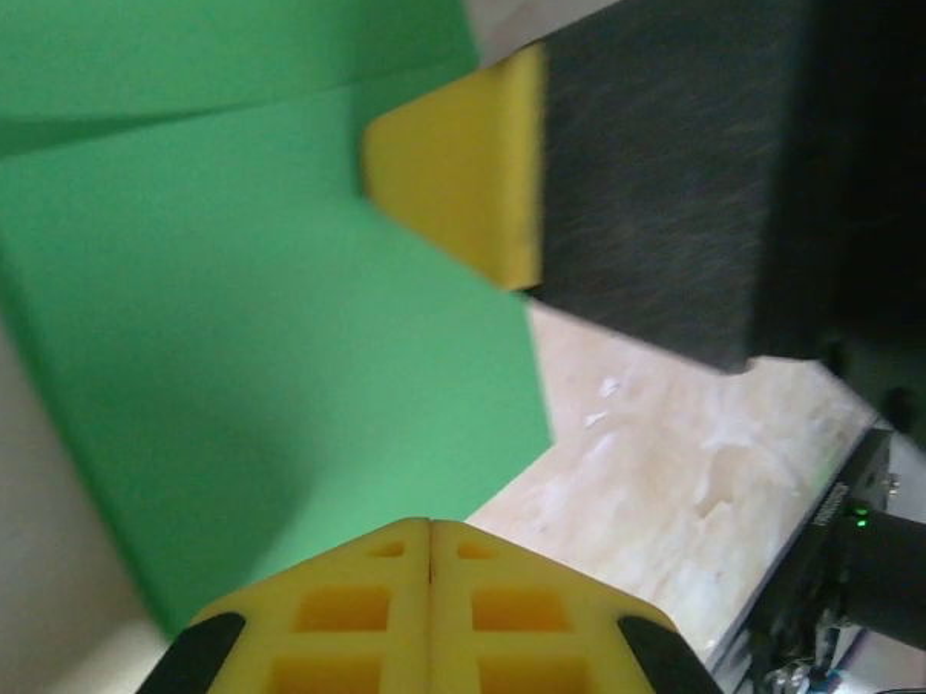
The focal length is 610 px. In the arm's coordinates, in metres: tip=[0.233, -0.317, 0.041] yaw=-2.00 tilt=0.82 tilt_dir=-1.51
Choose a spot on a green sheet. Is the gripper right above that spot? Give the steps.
Green sheet: pixel (48, 36)
Going straight down, the gripper lands at: (329, 501)
Gap right in the picture ≈ -0.043 m
Gap up in the picture ≈ 0.074 m
Picture right, in the arm's axes = (cos(yaw), sin(yaw)) = (cos(-2.00), sin(-2.00)) = (-0.416, -0.909)
Picture up, in the arm's axes = (-sin(yaw), cos(yaw)) = (0.909, -0.416)
Move = gap right × picture right + gap up × picture up = -0.043 × (-0.416, -0.909) + 0.074 × (0.909, -0.416) = (0.085, 0.008) m
New position = tip + move = (0.233, -0.317) + (0.085, 0.008) = (0.318, -0.309) m
Distance to move = √(0.085² + 0.008²) = 0.085 m
Lined up (within 0.02 m)? 0.085 ≥ 0.02, so no
